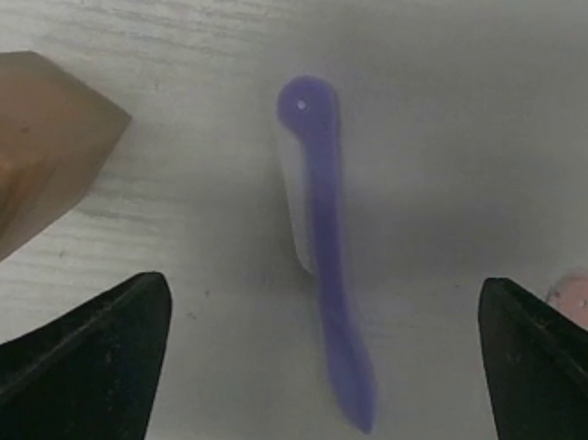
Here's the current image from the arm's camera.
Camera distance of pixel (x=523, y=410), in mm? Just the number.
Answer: 113
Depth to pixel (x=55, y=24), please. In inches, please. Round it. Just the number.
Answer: 7
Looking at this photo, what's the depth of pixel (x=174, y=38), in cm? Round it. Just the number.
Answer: 18
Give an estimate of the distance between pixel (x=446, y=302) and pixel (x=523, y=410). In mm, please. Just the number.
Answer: 90
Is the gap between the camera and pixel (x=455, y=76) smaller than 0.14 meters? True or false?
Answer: False
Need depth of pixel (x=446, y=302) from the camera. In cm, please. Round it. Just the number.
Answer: 20
